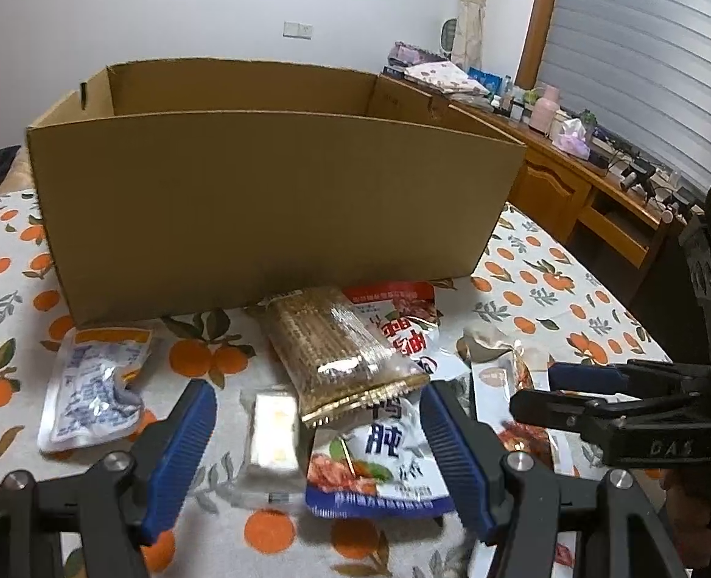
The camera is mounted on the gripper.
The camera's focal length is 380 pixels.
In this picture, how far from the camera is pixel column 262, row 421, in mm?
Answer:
That's 156 millimetres.
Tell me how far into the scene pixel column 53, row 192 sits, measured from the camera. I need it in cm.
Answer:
Around 12.5 centimetres.
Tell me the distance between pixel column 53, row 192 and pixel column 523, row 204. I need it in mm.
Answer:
Estimated: 1605 millimetres.
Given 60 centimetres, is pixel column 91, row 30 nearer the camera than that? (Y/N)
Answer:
N.
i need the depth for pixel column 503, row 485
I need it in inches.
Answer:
Roughly 2.8 inches.
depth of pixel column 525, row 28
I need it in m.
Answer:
Somewhere near 1.540 metres.
